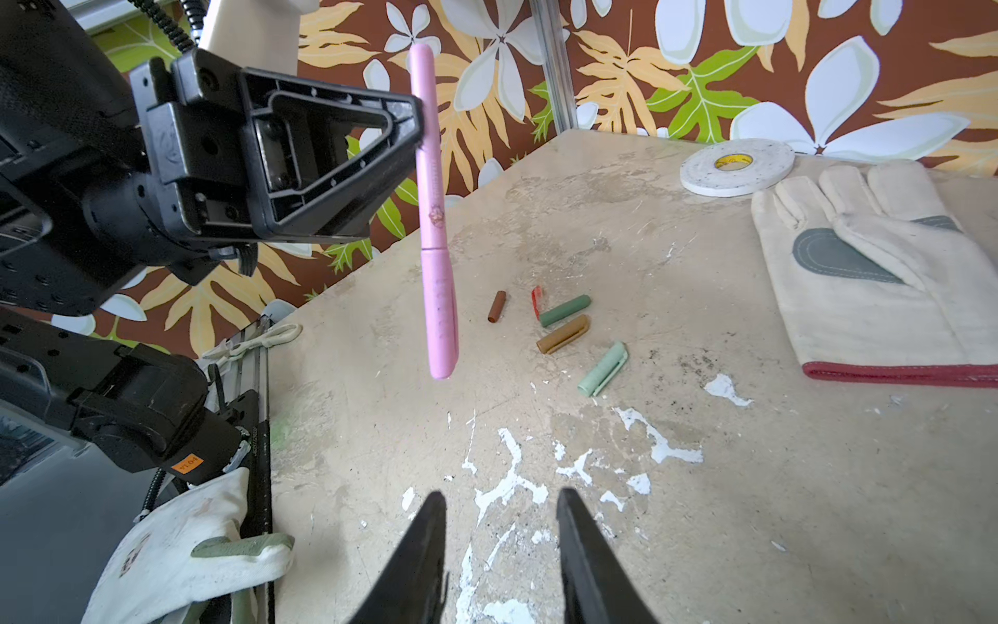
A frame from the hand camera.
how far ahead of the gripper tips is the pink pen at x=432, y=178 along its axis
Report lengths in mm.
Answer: 99 mm.
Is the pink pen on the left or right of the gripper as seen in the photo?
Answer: Left.
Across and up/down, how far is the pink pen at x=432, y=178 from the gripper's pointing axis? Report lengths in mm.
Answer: Left 30 mm and up 68 mm.
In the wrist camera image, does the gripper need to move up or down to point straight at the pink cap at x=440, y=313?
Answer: Up.
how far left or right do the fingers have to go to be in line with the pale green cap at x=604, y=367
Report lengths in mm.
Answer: Right 93 mm.
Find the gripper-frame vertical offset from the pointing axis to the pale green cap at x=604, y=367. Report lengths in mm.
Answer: Down 92 mm.
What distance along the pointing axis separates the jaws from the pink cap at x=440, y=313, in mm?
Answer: 82 mm.
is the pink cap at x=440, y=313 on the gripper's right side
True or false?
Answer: False.
